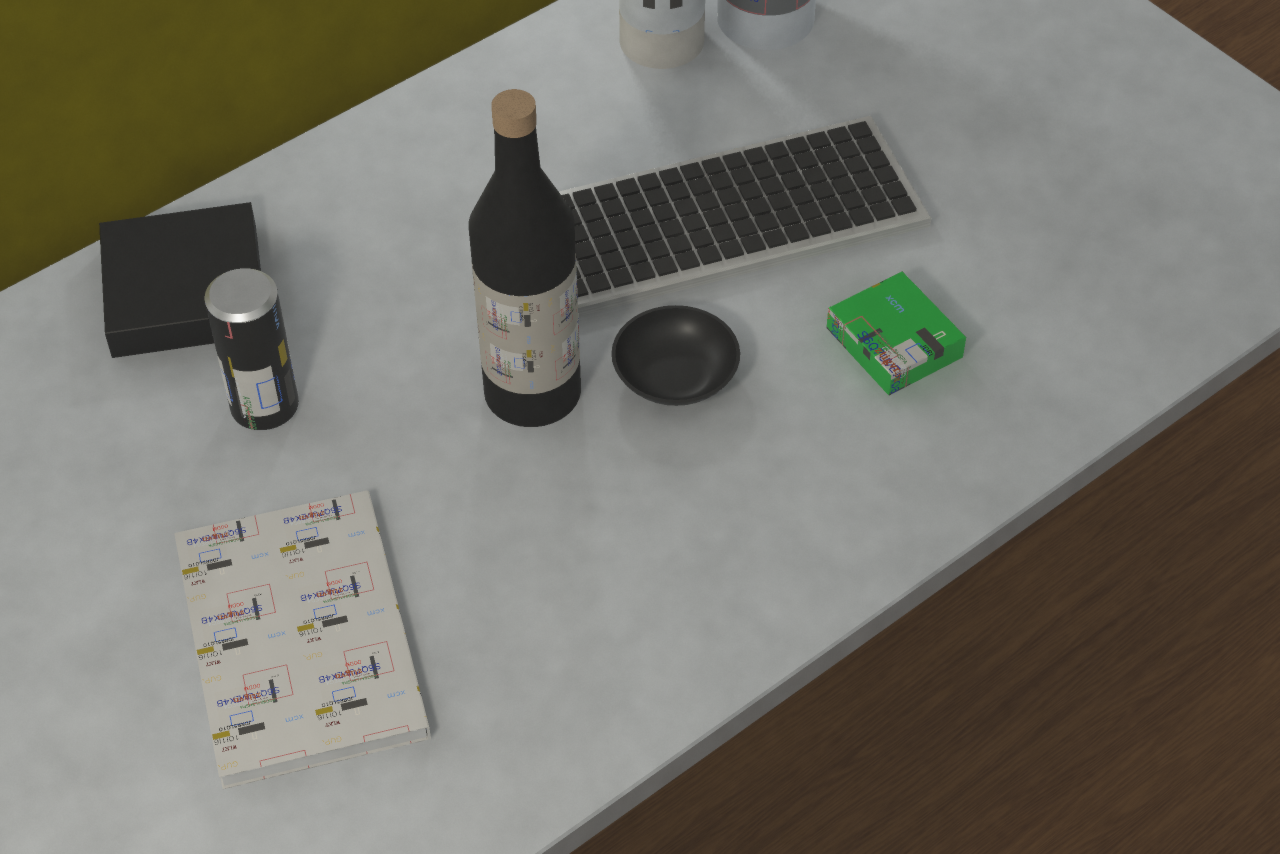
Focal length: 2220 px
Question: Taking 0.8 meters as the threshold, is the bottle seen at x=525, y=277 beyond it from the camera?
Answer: yes

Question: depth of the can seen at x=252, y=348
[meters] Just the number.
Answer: 1.63

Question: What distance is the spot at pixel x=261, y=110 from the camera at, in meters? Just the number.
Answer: 2.26

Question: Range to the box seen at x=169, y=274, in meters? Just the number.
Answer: 1.77

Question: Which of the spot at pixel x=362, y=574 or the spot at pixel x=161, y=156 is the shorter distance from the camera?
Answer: spot at pixel x=362, y=574

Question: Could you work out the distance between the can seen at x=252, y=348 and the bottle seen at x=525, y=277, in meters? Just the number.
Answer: 0.22

